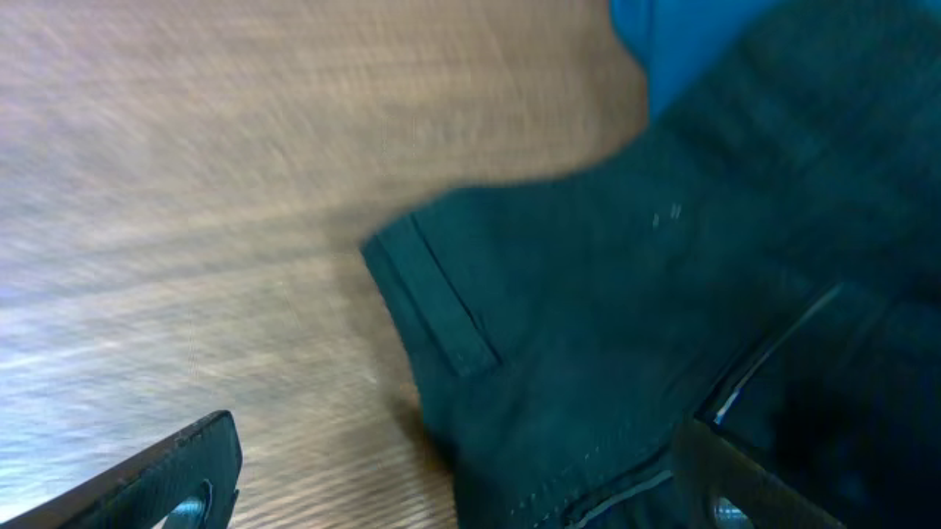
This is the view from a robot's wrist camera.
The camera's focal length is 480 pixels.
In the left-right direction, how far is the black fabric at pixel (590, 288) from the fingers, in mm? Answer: 43 mm right, approximately.
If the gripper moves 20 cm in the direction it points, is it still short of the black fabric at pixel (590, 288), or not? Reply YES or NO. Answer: NO.
